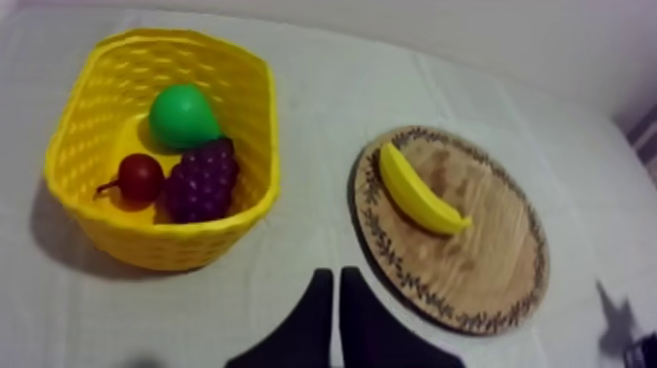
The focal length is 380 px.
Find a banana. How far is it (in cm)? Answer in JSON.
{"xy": [419, 193], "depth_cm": 41.7}
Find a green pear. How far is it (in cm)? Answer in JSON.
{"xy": [183, 115], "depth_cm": 36.2}
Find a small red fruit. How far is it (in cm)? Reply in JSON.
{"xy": [140, 178], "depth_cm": 32.0}
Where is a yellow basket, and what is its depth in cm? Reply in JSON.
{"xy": [87, 210], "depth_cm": 23.1}
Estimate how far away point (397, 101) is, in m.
0.568
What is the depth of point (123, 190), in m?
0.320
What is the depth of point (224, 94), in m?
0.391
